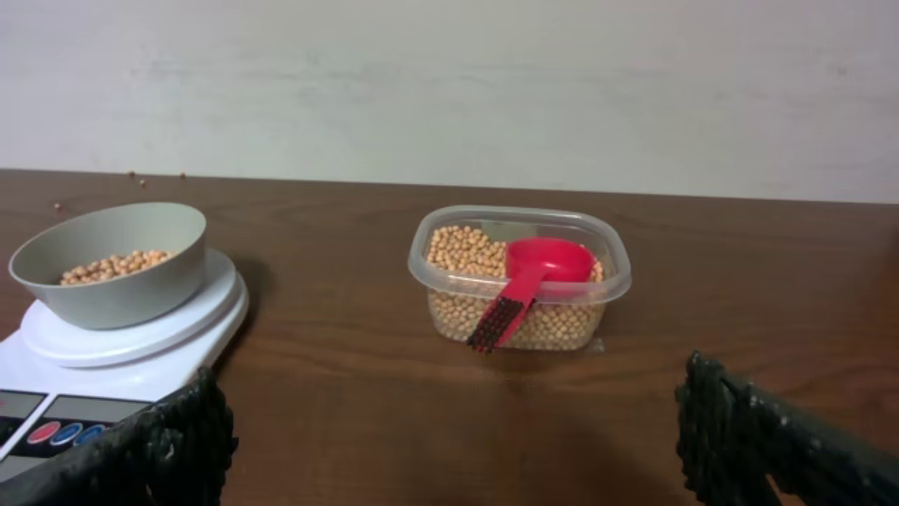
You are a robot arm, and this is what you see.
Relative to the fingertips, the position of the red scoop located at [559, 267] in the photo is higher.
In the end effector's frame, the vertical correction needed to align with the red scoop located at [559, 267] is 3.5 inches down.
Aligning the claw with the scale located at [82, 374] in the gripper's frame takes 9.3 inches left and 4.9 inches down.
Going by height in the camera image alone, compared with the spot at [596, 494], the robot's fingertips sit higher.
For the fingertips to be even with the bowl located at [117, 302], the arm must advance 6.9 inches.
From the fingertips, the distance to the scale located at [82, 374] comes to 12.3 inches.
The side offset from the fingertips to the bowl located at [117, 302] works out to 8.3 inches left.
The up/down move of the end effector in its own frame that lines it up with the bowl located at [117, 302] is 3.1 inches down.
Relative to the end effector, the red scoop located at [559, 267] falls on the right.
